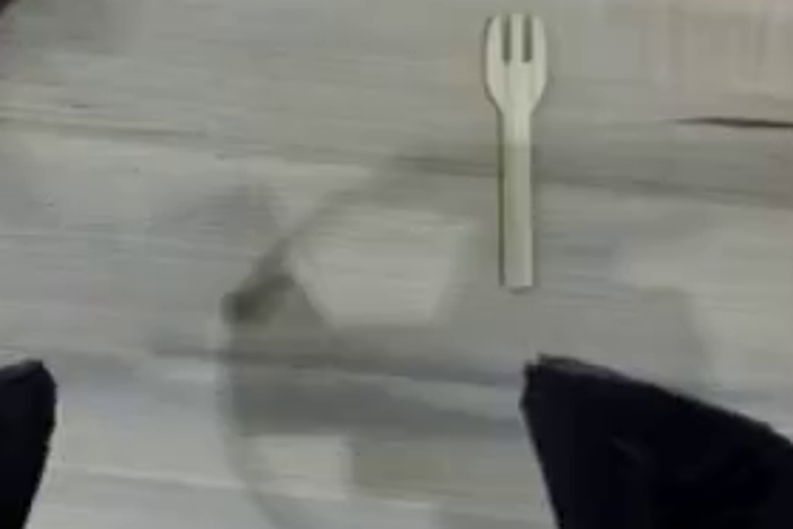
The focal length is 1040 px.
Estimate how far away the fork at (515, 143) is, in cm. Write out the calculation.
Physical size: about 11.4 cm
Edge pixels: (515, 15), (515, 289)
Size in pixels = 289 - 15 = 274 px
Depth = focal length * physical size / size in pixels = 1040 * 11.4 / 274 = 43.3 cm
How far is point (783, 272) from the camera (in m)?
0.436
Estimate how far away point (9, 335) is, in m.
0.451
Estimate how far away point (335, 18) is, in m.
0.432
